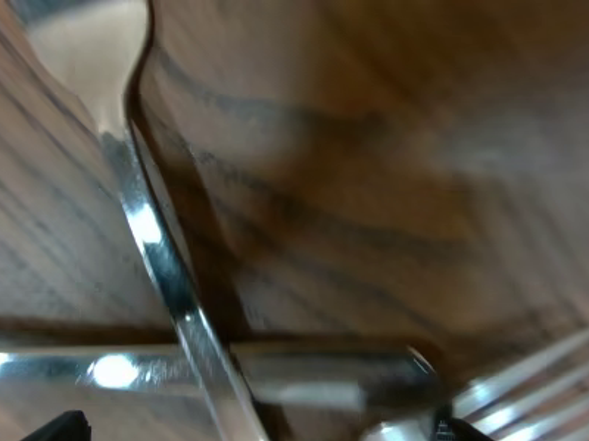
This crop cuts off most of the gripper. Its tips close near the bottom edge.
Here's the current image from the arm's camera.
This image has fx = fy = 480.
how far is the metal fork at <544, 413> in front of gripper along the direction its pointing ~0.012 metres
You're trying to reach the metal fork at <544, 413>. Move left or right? right
